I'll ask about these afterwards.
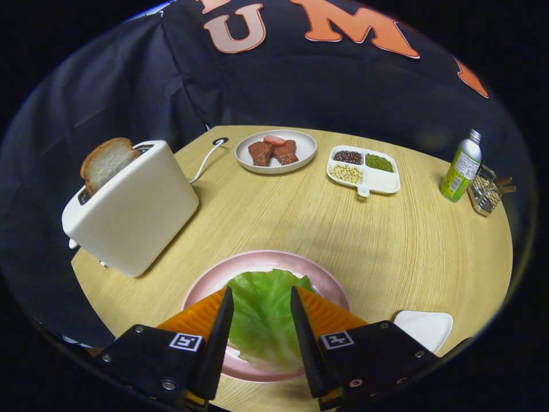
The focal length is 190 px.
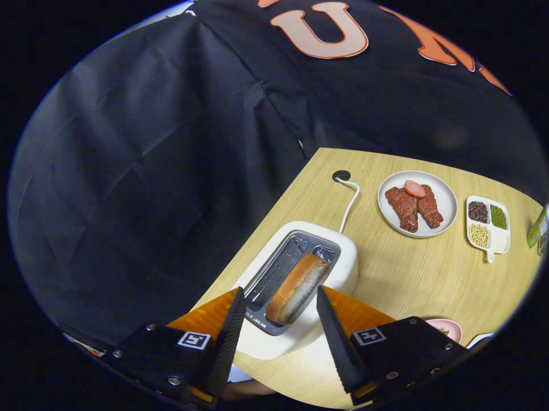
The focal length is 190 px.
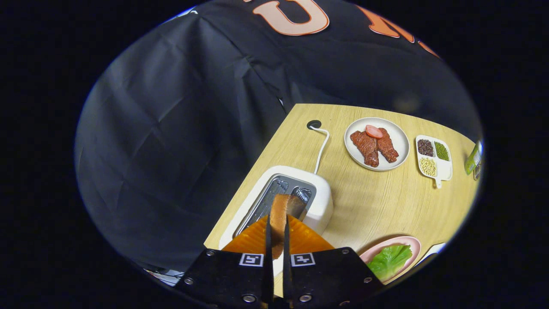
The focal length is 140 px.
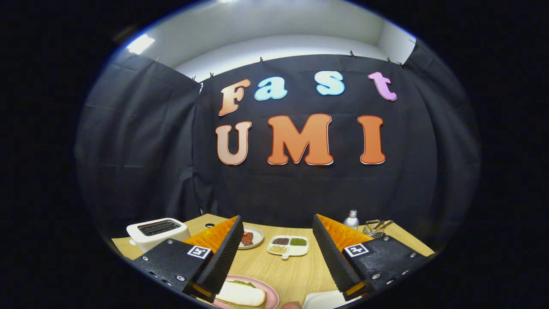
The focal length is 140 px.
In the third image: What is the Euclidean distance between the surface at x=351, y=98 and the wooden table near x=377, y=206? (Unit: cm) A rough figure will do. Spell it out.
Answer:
Fifty-nine centimetres.
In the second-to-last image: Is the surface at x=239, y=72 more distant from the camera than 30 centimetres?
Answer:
Yes.
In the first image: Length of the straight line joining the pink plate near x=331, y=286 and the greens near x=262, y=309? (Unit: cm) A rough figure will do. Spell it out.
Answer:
Eight centimetres.
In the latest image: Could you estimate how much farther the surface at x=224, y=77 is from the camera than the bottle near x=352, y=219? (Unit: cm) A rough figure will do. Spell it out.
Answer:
Seventy-three centimetres.
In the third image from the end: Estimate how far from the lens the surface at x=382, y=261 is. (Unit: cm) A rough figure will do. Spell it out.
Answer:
Thirty-one centimetres.
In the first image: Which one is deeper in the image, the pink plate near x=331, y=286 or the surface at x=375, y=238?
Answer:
The surface at x=375, y=238.
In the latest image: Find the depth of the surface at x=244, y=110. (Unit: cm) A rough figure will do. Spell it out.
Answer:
Ninety-six centimetres.
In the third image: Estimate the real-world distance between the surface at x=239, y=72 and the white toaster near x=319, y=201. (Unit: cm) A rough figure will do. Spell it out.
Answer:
Eighty-four centimetres.
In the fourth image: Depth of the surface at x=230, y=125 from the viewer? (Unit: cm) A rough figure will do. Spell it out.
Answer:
Ninety-nine centimetres.
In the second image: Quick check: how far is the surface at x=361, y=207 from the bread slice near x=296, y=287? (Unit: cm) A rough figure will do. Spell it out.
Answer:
Thirty-four centimetres.
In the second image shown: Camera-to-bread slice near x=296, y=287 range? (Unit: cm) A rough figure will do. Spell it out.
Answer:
Fifteen centimetres.
